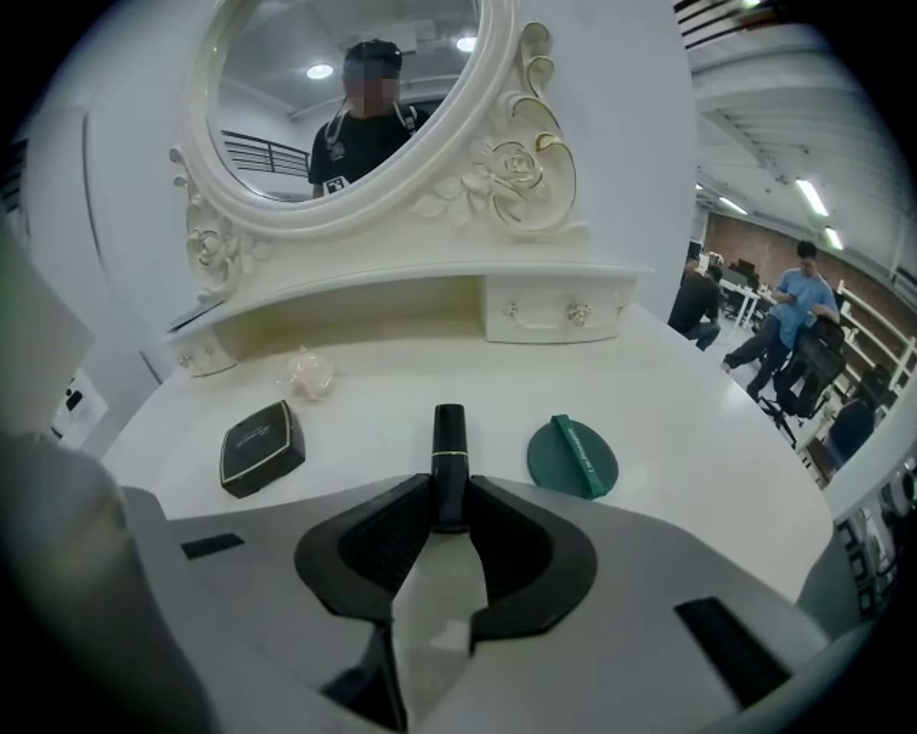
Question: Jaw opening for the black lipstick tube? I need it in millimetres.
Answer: 20 mm

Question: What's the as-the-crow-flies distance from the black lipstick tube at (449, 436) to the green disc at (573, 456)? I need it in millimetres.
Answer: 74 mm

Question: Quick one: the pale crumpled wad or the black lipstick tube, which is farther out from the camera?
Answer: the pale crumpled wad

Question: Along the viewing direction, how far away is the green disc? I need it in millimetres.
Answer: 111 mm

